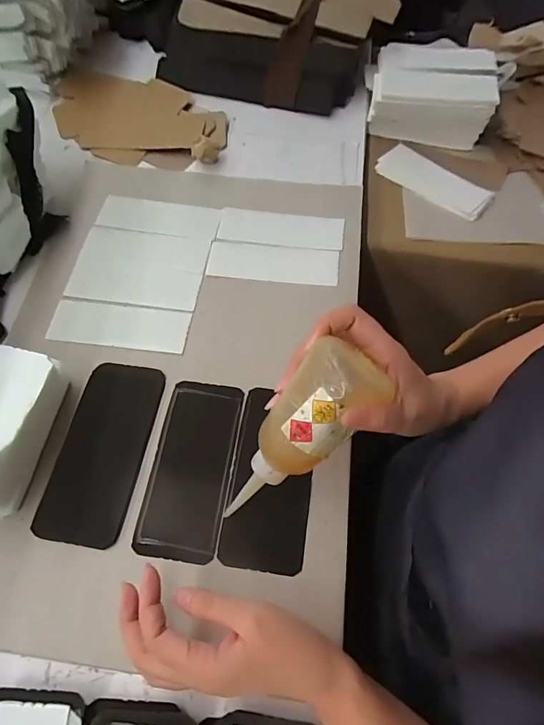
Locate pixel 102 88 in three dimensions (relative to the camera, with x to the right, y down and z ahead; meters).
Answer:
(-0.240, -0.380, 0.622)

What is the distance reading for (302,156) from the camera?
579mm

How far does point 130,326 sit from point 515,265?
45.6cm

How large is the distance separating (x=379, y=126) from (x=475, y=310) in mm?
288

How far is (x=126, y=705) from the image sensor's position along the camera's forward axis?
0.265 metres

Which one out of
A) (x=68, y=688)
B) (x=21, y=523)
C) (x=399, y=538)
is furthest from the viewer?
(x=399, y=538)

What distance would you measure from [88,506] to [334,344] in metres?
0.251

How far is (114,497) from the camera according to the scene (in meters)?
0.355

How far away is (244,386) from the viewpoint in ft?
1.340

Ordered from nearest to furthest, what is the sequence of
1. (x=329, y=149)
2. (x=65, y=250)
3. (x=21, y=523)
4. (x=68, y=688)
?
(x=68, y=688), (x=21, y=523), (x=65, y=250), (x=329, y=149)

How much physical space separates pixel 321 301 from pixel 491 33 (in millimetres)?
527

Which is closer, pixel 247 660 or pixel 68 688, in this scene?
pixel 247 660

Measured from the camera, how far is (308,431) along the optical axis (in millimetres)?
282

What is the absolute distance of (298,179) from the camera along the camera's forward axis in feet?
1.849

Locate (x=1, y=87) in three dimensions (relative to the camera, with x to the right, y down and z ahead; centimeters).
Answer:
(-27.4, -27.4, 44.2)

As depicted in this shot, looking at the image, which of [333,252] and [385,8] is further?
[385,8]

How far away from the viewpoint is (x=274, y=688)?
0.796 ft

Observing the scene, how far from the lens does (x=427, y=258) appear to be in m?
0.537

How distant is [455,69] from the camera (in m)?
0.613

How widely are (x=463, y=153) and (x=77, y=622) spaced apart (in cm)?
71.7

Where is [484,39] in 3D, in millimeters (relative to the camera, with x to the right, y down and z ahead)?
(300, -452, 665)

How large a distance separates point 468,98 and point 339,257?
278 mm

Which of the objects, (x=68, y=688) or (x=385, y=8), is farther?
(x=385, y=8)
